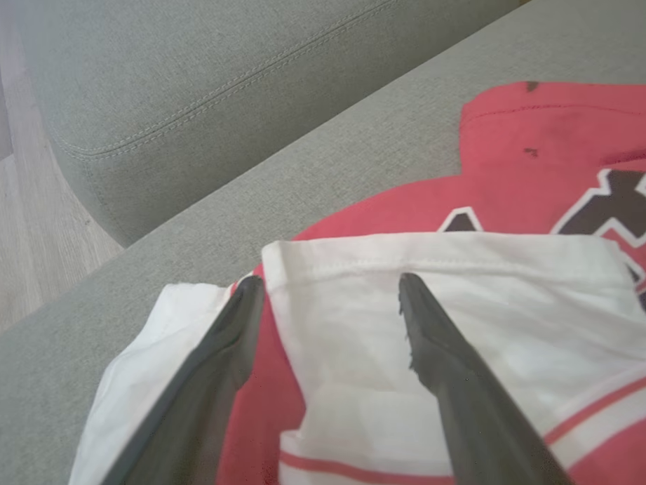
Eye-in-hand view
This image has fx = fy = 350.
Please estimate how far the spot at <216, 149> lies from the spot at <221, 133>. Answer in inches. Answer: Around 0.6 in.
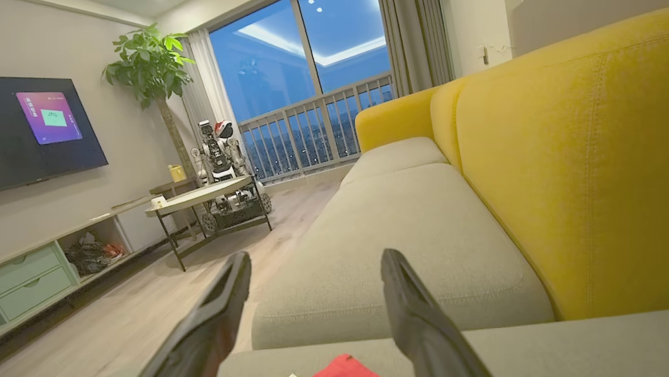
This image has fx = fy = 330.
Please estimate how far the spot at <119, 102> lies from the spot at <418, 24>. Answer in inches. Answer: Around 104.2 in.
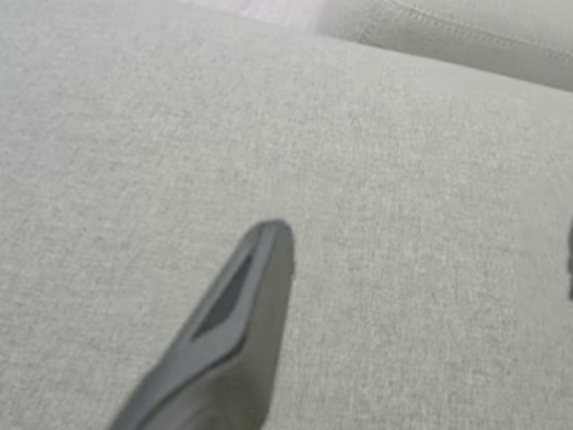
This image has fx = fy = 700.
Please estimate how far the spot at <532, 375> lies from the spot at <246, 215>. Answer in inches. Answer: Around 4.9 in.
